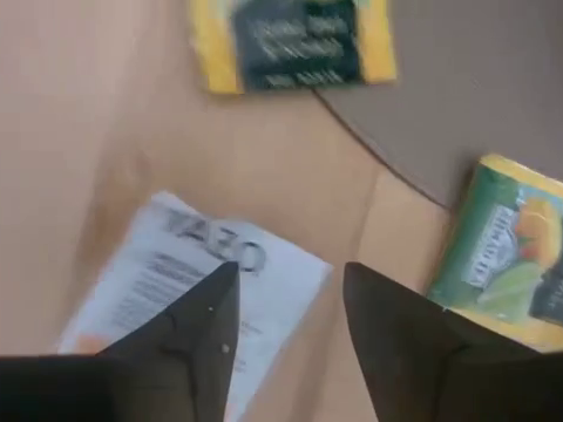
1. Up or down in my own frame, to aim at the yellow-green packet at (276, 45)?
up
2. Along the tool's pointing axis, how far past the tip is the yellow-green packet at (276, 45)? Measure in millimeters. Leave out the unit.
37
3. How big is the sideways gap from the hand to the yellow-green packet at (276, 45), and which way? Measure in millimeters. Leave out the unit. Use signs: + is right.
-6
